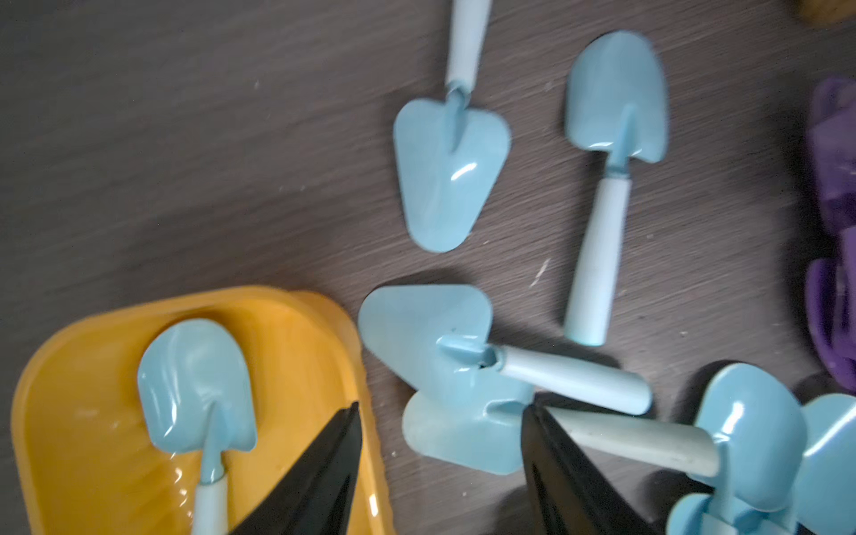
On which side, left or right, of the fingers is the pale shovel handle near (676, 446)?
right
In the gripper frame, how far must I translate up or down so I'm aligned with the pale shovel handle near (676, 446)? Use millimeters. Use signs: + is up.
-91
How far left or right of the fingertips is the blue shovel near (191, 376)? Use millimeters. Use signs: + is right.
-142
How far should I advance the hand so its fingertips are level with the pale shovel handle near (676, 446)? Use millimeters.
51
